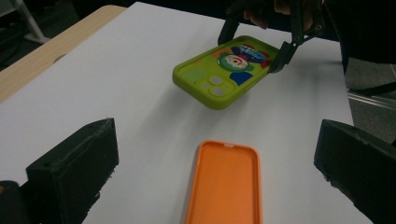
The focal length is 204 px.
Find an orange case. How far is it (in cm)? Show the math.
Pixel: (226, 182)
Endpoints: (192, 182), (260, 182)
Apparent span = 260 - 192 = 68 px
Actual span: about 7.7 cm
Depth = focal length * actual span / apparent span = 204 * 7.7 / 68 = 23.1 cm
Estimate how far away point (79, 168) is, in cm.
6.2
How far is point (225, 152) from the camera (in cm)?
25.8
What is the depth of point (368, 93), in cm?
123.8
